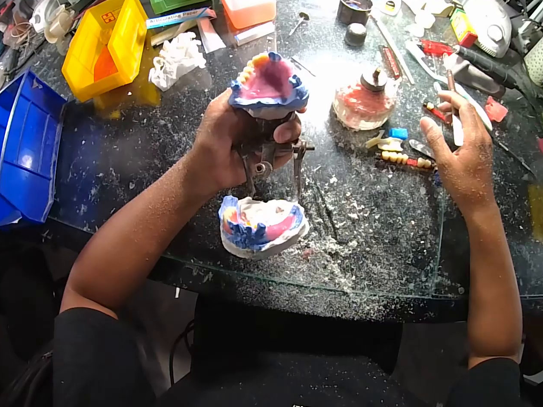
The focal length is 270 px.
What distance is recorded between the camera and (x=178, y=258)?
0.953 feet

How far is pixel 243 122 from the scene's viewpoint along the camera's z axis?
0.241 meters

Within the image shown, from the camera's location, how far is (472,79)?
30.9 cm

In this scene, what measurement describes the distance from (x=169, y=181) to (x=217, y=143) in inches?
2.42

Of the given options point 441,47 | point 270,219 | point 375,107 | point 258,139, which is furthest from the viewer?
point 441,47

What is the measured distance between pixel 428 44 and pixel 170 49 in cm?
40.0

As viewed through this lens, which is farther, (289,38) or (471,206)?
(289,38)

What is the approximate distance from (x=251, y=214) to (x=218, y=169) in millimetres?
58

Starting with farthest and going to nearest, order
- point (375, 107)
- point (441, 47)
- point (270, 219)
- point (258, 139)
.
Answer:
point (441, 47)
point (375, 107)
point (258, 139)
point (270, 219)

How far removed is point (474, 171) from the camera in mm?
213

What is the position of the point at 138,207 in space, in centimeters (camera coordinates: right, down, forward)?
(-13.1, 0.4, 23.7)

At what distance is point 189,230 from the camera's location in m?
0.292

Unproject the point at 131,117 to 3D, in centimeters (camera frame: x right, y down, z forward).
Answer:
(-20.0, -12.2, 32.3)

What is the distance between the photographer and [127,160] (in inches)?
12.26

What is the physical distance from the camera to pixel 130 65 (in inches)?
12.36

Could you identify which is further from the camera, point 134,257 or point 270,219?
point 134,257

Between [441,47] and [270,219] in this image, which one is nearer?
[270,219]

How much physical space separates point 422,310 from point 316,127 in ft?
0.865

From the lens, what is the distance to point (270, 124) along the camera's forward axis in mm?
232

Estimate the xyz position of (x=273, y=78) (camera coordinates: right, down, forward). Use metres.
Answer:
(0.001, -0.110, 0.215)

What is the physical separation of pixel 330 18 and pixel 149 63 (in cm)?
29.4

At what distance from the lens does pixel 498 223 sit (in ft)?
0.698

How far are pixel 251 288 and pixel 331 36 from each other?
36.6cm
